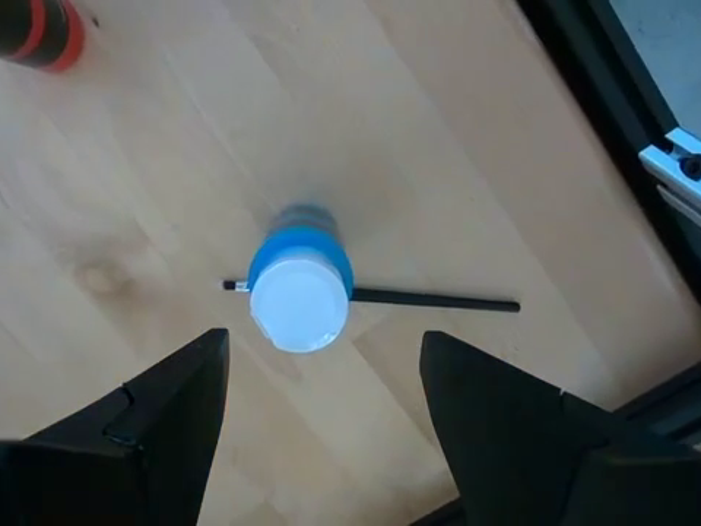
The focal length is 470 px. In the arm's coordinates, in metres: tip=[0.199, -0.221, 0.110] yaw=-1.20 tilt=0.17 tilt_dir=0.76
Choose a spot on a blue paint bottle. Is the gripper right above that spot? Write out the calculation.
Blue paint bottle: pixel (300, 281)
Where the gripper would land: (322, 324)
Error right in the picture: about -0.006 m
Error up in the picture: about 0.012 m
Picture right, in the arm's axes = (cos(yaw), sin(yaw)) = (cos(-1.20), sin(-1.20)) = (0.362, -0.932)
Picture up, in the arm's axes = (-sin(yaw), cos(yaw)) = (0.932, 0.362)
Move = error right * picture right + error up * picture up = -0.006 * (0.362, -0.932) + 0.012 * (0.932, 0.362) = (0.009, 0.010) m
Target = tip + move = (0.199, -0.221) + (0.009, 0.010) = (0.208, -0.211) m
Length of the move = sqrt(0.009^2 + 0.010^2) = 0.013 m
Lined up (within 0.02 m)? 0.013 < 0.02, so yes
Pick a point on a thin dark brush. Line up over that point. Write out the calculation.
Thin dark brush: pixel (437, 304)
Where the gripper would land: (322, 324)
Error right in the picture: about 0.056 m
Error up in the picture: about -0.021 m, ignoring height (the point only appears above the landing spot because of the viewpoint)
Picture right, in the arm's axes = (cos(yaw), sin(yaw)) = (cos(-1.20), sin(-1.20)) = (0.362, -0.932)
Picture up, in the arm's axes = (-sin(yaw), cos(yaw)) = (0.932, 0.362)
Move = error right * picture right + error up * picture up = 0.056 * (0.362, -0.932) + (-0.021) * (0.932, 0.362) = (0.001, -0.060) m
Target = tip + move = (0.199, -0.221) + (0.001, -0.060) = (0.200, -0.281) m
Length of the move = sqrt(0.001^2 + (-0.060)^2) = 0.060 m
Already lined up (within 0.02 m)? 0.060 >= 0.02, so no
